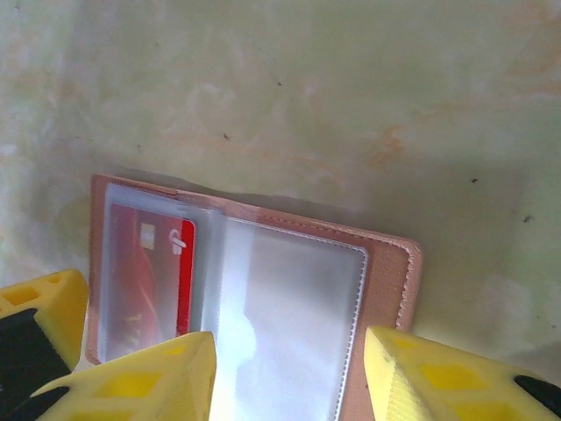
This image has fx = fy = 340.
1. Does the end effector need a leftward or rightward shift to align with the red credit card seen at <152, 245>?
left
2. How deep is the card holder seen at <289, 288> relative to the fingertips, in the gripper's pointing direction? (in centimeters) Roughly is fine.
~4 centimeters
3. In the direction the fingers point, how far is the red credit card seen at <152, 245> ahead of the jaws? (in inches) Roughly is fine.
~3 inches
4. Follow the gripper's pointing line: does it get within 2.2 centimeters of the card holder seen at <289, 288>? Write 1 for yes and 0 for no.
1
